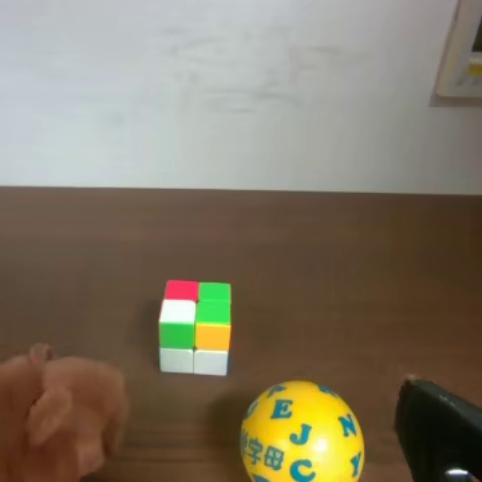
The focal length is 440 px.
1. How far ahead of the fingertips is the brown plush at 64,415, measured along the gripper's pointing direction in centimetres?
8.5
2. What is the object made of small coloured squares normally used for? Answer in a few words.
Solving as a twisting puzzle
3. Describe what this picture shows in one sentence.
A small multicoloured puzzle cube, a yellow ball with blue characters and a fuzzy brown object sit on a dark brown surface in front of a pale wall, with a black object at the right edge.
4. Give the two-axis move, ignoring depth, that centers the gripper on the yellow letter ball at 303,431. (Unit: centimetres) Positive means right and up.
+5.0, -10.2
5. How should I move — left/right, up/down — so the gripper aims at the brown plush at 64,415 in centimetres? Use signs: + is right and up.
-6.6, -9.6
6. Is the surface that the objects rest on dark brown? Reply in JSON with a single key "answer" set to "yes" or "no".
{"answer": "yes"}
